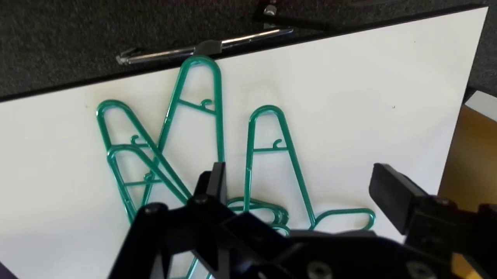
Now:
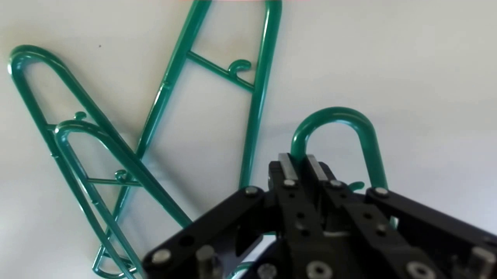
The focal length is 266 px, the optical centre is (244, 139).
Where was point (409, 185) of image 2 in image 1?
[334, 177]
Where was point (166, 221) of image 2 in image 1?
hidden
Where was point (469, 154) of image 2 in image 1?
[360, 157]
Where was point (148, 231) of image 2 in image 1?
hidden
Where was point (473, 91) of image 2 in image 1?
[353, 125]
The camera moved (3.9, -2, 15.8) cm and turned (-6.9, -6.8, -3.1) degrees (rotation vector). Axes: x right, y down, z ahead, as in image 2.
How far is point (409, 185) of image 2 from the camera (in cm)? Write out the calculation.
Same point in image 1: (334, 177)
Lens distortion: small
Without the rotation = (334, 177) rotated by (6.9, 6.8, 3.1) degrees = (368, 152)
Disparity in x = 368 − 409 = -41 px
Pixels from centre = 368 − 244 = 124 px
Depth = (focal length × move right − pixels from centre × move ahead) / disparity = (266 × 3.9 − 124 × 15.8) / (-41) = (1037.4 − 1959.2) / (-41) = -921.8 / (-41) = 22.5 cm
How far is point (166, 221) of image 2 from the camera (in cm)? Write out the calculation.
Same point in image 1: hidden, so can't triangulate
Estimated depth ≈ 28.2 cm
